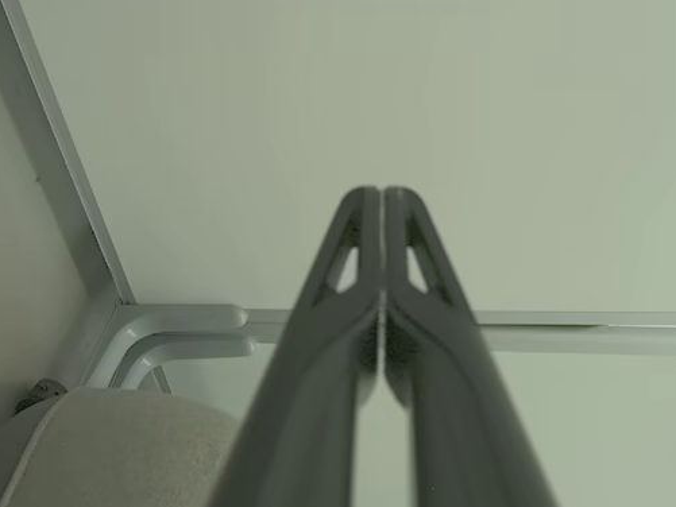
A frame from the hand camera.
depth reading for point column 185, row 2: 68.6 centimetres.
depth reading for point column 601, row 30: 63.9 centimetres.
depth reading for point column 232, row 321: 96.0 centimetres.
depth reading for point column 312, row 200: 81.9 centimetres.
depth reading for point column 458, row 227: 80.6 centimetres.
depth reading for point column 239, row 46: 71.0 centimetres.
estimated depth of point column 184, row 54: 72.2 centimetres.
